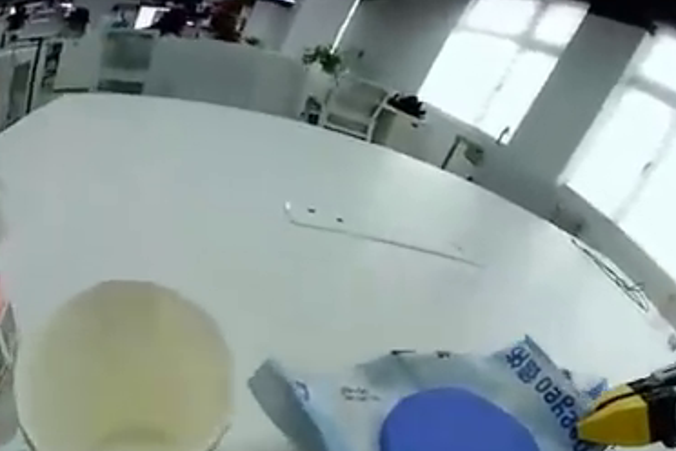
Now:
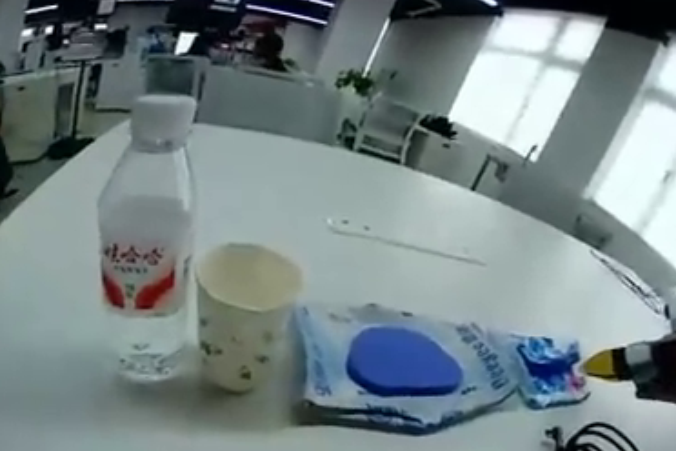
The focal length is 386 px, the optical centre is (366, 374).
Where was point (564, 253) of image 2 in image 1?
[556, 247]
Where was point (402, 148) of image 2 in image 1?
[368, 127]
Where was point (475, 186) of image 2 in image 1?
[446, 167]
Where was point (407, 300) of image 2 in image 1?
[402, 325]
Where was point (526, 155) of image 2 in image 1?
[497, 137]
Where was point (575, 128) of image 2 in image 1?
[551, 112]
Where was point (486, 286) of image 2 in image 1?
[487, 295]
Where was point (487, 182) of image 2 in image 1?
[457, 163]
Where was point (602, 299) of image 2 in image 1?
[597, 299]
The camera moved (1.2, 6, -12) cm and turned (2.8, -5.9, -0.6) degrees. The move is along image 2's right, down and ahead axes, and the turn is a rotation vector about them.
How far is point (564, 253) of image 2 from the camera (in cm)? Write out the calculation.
In image 1: (556, 247)
Lens distortion: too large to triangulate
Depth ≈ 102.2 cm
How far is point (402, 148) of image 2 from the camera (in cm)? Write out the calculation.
In image 1: (368, 127)
Lens distortion: too large to triangulate
Depth ≈ 297.3 cm
